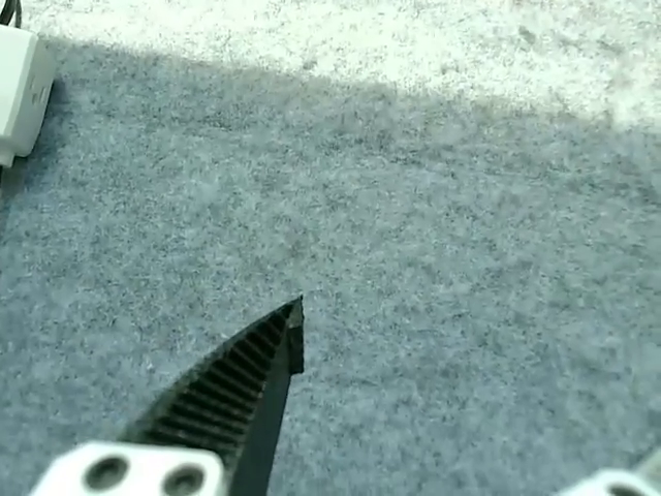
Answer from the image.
estimated 3D distance, the spot at pixel (x=648, y=86) to the white block near (x=21, y=93): 25.7 cm
estimated 3D distance, the spot at pixel (x=443, y=430) to the spot at pixel (x=143, y=75): 19.8 cm
estimated 3D distance, the spot at pixel (x=189, y=306) to the spot at pixel (x=371, y=71): 12.7 cm
estimated 3D distance, the spot at pixel (x=230, y=192) to the spot at pixel (x=48, y=419): 10.8 cm
the spot at pixel (x=143, y=75) observed depth: 21.8 cm
camera range to the spot at pixel (x=189, y=306): 18.0 cm
the white block near (x=21, y=93) camera range: 18.7 cm
sensor-to-spot at pixel (x=48, y=419) distance: 17.1 cm
